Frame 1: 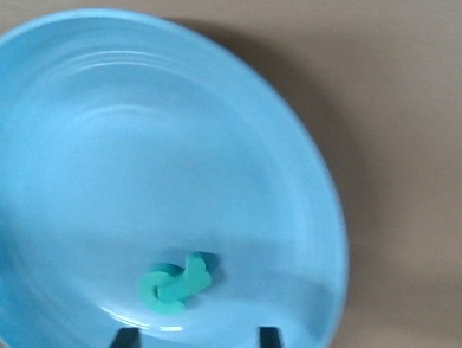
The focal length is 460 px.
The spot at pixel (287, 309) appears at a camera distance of 20.2 cm.
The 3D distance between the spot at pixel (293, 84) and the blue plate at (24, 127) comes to 12.7 cm.
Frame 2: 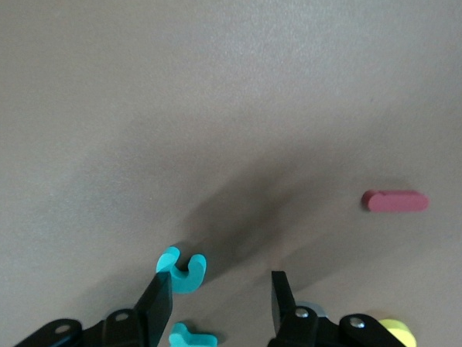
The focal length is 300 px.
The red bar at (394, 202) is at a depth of 14.0 cm.
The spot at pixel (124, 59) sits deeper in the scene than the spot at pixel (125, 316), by 2.5 cm.
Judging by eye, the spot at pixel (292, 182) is 14.8 cm from the camera.
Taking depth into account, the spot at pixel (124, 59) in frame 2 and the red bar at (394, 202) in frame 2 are 14.3 cm apart.
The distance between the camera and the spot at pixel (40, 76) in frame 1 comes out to 20.0 cm.
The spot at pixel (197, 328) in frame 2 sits 17.0 cm from the camera.
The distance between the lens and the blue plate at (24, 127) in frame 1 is 21.4 cm.
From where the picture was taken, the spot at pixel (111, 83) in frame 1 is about 19.7 cm away.
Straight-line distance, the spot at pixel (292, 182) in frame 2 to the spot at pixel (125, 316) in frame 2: 9.3 cm.
